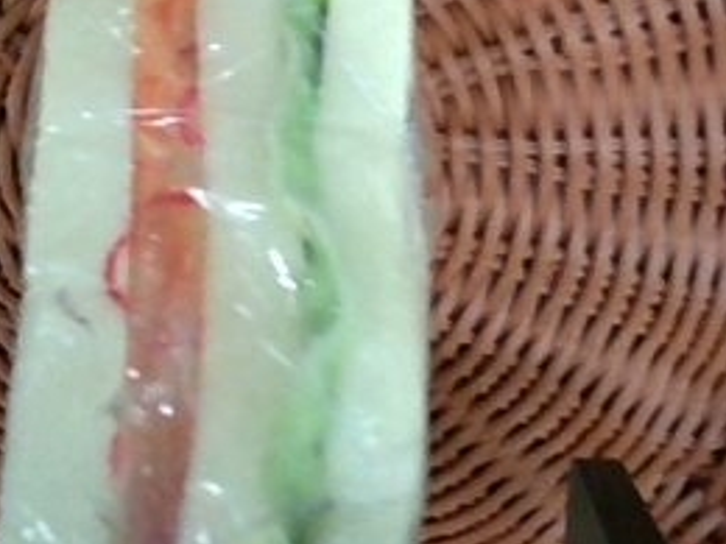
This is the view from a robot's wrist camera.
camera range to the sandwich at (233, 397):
13.0 cm
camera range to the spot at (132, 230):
13.1 cm
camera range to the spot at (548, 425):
21.6 cm
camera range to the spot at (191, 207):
13.1 cm
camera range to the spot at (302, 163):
13.3 cm
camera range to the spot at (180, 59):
13.4 cm
